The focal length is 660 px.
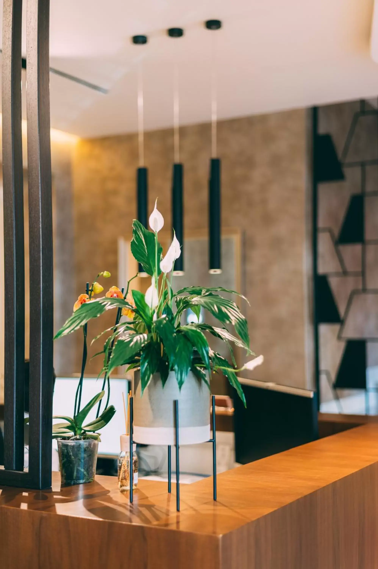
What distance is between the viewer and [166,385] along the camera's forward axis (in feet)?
4.60

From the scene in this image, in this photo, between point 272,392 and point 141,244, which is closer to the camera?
point 141,244

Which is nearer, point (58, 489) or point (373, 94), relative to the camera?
point (58, 489)

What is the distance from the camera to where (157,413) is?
1.40 m

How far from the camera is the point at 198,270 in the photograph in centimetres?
592

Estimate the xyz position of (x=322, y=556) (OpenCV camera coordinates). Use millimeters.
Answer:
(324, 660, 1602)

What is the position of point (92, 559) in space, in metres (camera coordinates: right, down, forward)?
(-0.20, 0.56, 1.34)

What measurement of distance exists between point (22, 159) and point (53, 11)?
223cm

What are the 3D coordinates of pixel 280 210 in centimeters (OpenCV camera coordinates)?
(77, -62, 555)

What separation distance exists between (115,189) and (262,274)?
1.77m

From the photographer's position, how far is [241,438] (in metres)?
2.87

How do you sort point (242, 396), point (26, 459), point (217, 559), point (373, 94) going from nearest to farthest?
point (217, 559) → point (242, 396) → point (26, 459) → point (373, 94)

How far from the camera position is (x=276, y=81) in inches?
189

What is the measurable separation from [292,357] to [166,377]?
13.6 feet

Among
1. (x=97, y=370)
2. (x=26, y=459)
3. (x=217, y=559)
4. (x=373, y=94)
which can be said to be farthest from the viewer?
(x=97, y=370)

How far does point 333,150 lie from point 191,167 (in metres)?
1.28

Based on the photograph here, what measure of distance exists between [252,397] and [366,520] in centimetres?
95

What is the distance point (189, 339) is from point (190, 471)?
196cm

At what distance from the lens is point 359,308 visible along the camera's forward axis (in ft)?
18.7

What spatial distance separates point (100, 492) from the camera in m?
1.58

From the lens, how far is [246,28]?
3855 mm

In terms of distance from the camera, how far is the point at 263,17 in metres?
3.70

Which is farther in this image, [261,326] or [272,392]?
[261,326]
